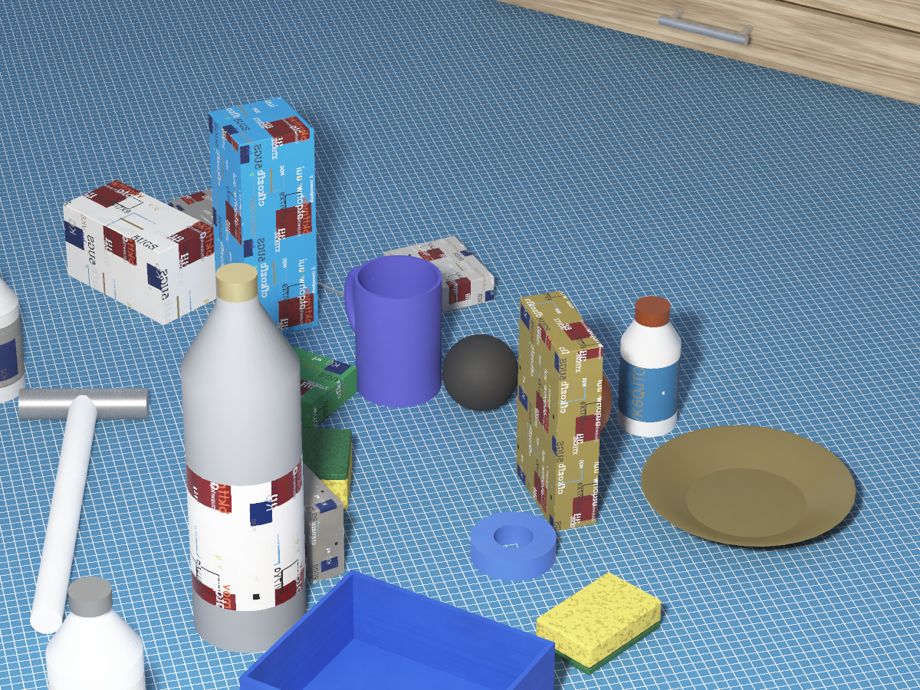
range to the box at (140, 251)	2.5 meters
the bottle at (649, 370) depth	2.4 meters
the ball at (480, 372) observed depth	2.4 meters
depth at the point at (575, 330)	2.2 meters
